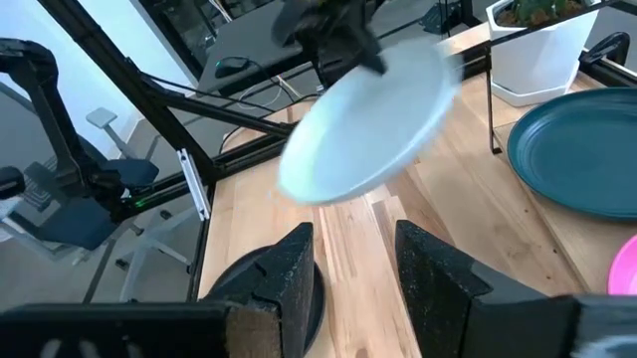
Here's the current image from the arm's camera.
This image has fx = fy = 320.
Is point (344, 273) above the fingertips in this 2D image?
No
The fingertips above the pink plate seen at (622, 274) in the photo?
Yes
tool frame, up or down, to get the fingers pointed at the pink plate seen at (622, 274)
Down
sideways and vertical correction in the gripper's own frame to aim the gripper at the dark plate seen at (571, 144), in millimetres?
Right by 289 mm, then down by 40 mm
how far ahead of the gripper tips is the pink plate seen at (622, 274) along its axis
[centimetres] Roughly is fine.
Approx. 12 cm
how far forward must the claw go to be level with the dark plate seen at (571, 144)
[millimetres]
Approx. 283 mm
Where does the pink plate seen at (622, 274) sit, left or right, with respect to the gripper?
Right
